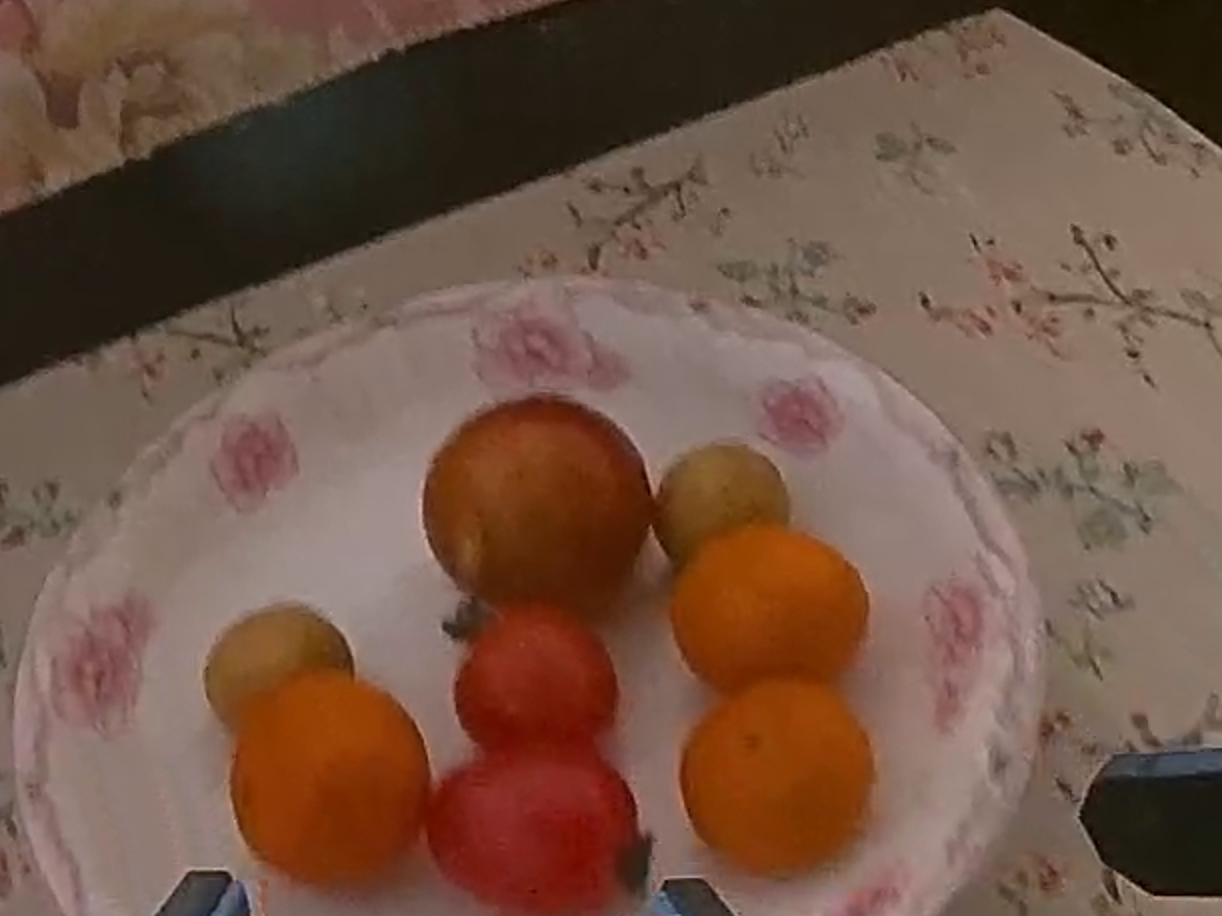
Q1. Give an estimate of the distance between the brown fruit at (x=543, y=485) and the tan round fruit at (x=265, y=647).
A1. Looks like 5.8 centimetres.

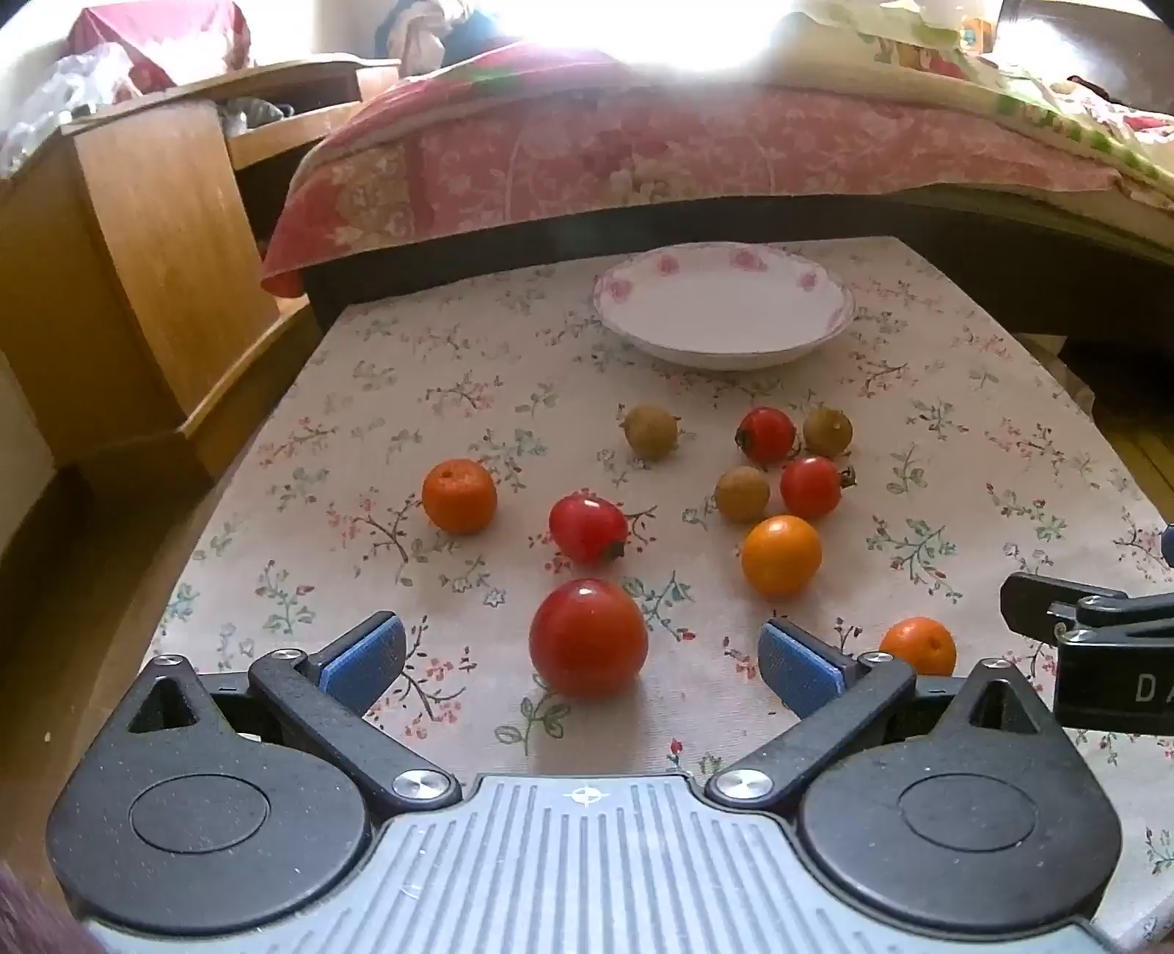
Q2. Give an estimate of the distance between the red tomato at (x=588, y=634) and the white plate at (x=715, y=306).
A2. Looks like 29.5 centimetres.

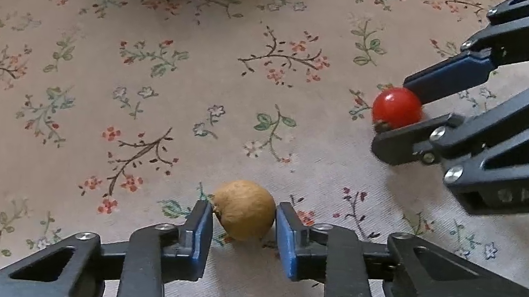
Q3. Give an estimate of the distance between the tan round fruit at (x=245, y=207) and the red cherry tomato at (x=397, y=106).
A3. Looks like 9.2 centimetres.

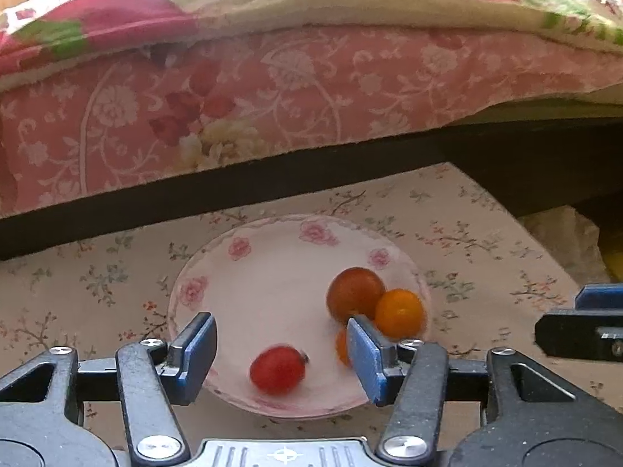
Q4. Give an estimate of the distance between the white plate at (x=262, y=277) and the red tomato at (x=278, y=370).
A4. Looks like 10.4 centimetres.

